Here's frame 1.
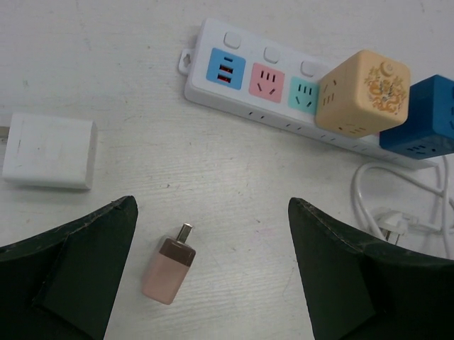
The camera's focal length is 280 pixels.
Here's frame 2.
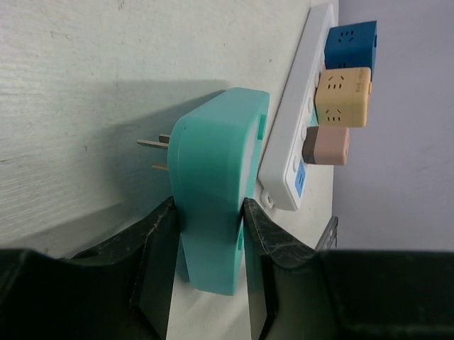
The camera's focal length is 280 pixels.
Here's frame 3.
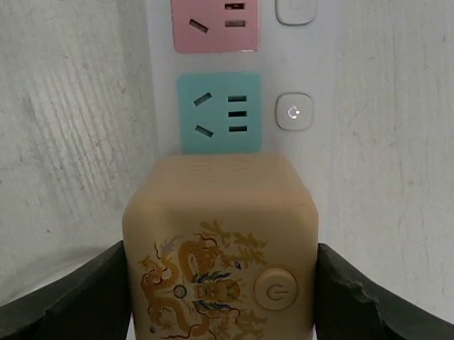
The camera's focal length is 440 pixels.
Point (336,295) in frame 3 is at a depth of 0.108 m.
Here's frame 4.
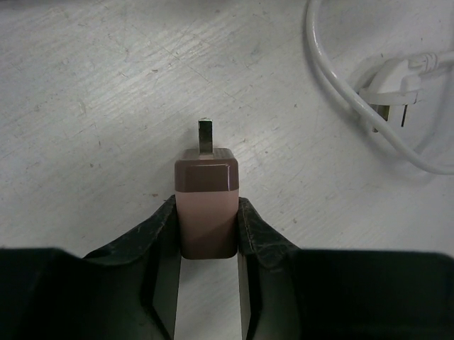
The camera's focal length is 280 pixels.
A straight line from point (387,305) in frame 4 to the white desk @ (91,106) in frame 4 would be 0.139 m long.
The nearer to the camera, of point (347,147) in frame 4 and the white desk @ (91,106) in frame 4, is the white desk @ (91,106) in frame 4.
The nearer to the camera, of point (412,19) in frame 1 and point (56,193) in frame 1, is point (56,193) in frame 1.
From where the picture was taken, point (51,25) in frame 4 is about 0.124 m away.
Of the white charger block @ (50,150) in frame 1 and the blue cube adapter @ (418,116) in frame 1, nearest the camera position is the white charger block.
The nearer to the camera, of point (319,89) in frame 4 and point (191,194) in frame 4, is point (191,194) in frame 4.
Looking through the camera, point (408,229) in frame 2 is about 0.687 m away.
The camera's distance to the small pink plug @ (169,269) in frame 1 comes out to 0.207 m.
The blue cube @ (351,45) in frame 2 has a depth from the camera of 0.363 m.
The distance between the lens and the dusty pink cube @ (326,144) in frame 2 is 0.311 m.
